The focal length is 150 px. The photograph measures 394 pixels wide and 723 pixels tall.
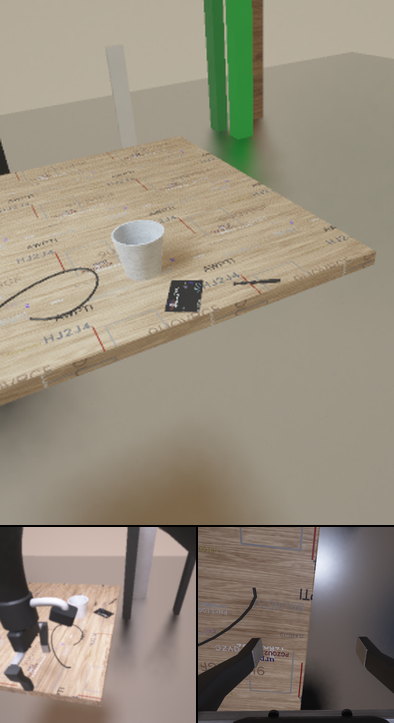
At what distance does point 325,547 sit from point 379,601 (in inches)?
18.32

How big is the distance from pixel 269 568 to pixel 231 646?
0.146 metres

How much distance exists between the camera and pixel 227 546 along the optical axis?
0.209 m

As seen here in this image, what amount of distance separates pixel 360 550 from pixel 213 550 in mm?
824

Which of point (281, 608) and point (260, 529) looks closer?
point (260, 529)

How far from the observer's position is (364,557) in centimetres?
82.3

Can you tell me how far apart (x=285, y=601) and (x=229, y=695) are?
0.738 feet

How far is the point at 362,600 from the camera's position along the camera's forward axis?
91.5 cm

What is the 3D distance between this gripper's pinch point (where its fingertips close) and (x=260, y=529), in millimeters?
161

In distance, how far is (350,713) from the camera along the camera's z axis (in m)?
0.068

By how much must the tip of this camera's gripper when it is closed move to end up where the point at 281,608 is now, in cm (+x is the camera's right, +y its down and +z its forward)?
(-3.6, -4.5, 8.7)

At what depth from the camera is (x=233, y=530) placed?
7.93 inches

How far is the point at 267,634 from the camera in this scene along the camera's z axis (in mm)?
254

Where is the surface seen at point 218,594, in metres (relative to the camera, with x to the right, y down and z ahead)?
(-0.114, -0.045, 0.235)

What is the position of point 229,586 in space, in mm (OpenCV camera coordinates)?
(-96, -56, 229)

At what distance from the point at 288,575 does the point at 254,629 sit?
10.2 centimetres

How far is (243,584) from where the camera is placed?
0.226 m

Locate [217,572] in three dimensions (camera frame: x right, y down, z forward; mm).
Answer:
(-110, -74, 223)

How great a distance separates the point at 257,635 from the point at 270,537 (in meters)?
0.146

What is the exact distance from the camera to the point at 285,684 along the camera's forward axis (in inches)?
11.55

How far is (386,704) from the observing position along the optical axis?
1227 mm
